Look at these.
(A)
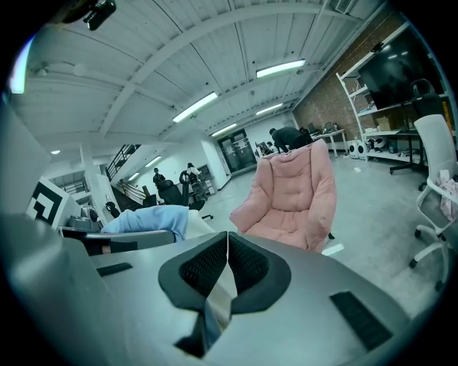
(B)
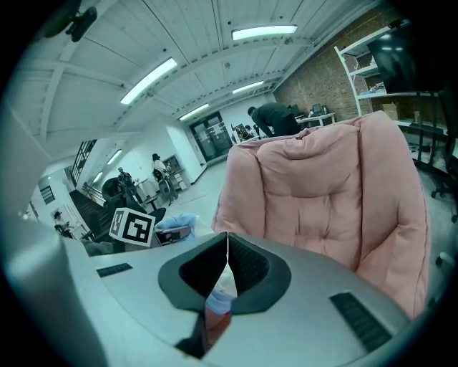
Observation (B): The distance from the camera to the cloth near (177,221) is 29 centimeters.
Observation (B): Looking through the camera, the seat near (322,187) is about 28 centimeters away.
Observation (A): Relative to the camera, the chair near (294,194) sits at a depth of 80 centimeters.
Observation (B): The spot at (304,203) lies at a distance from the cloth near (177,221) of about 42 centimeters.
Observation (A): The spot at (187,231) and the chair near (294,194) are 88 centimeters apart.
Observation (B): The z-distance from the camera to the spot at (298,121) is 288 centimeters.
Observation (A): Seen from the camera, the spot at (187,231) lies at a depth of 14 centimeters.
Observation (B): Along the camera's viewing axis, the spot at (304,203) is 33 centimeters out.
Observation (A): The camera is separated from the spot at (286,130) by 191 centimeters.
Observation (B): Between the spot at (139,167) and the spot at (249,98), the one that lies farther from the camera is the spot at (249,98).
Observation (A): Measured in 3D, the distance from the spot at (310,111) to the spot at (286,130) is 343 centimeters.
